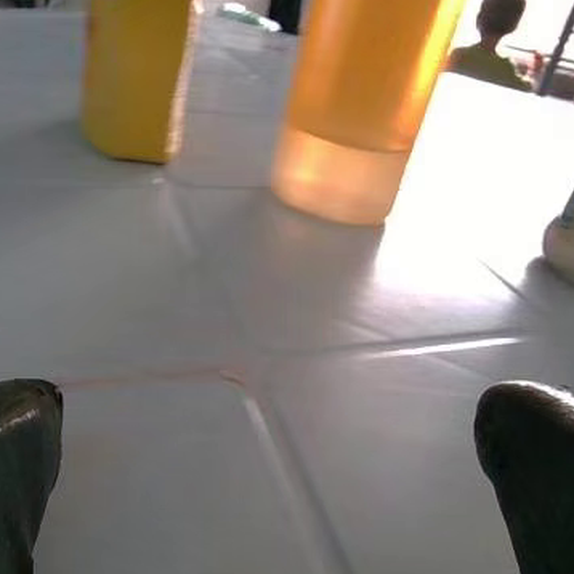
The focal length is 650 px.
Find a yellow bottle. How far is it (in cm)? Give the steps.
Pixel: (140, 40)
Endpoints: (85, 68), (186, 75)
Size in pixels = sqrt((186 - 85)^2 + (75 - 68)^2) = 101 px
Actual size: about 4.2 cm
Depth = focal length * actual size / size in pixels = 650 * 4.2 / 101 = 27.0 cm
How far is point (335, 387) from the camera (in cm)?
16.9
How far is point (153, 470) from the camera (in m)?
0.13
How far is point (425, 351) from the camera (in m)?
0.19
